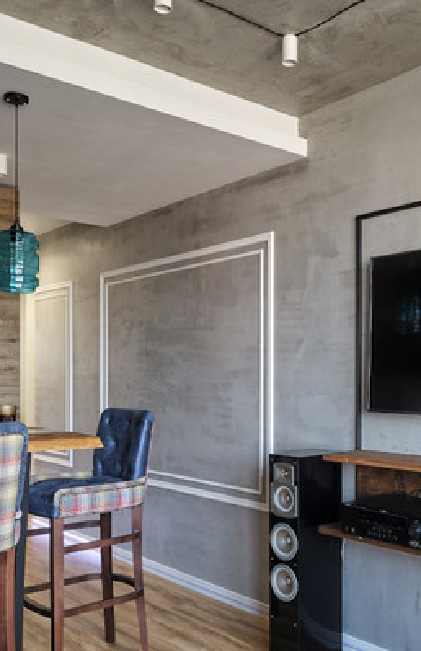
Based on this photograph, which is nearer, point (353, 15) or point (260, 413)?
point (353, 15)

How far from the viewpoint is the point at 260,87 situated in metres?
3.52

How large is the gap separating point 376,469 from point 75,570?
2611 mm

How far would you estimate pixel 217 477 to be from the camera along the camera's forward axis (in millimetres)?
4268

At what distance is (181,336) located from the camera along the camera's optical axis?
467cm

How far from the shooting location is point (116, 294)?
5.41 metres

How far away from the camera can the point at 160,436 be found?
484cm

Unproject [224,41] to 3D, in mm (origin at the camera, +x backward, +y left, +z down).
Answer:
(-3109, -73, -1187)

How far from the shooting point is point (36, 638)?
361 centimetres

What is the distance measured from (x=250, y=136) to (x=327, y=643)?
2.52 meters

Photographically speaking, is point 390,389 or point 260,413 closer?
point 390,389

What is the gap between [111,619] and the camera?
3.51 metres

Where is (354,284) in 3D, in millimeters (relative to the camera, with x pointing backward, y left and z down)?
(-3429, -718, -186)

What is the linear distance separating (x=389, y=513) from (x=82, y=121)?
2.22m

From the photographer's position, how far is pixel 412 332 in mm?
3048

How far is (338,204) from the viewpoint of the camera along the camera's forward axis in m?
3.57

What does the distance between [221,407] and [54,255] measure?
2711 mm

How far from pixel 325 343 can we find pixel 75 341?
2.95 m

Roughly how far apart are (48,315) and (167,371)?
6.77ft

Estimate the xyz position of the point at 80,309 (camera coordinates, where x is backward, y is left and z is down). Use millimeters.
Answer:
(-5910, 1042, -103)

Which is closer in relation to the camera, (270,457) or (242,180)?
(270,457)
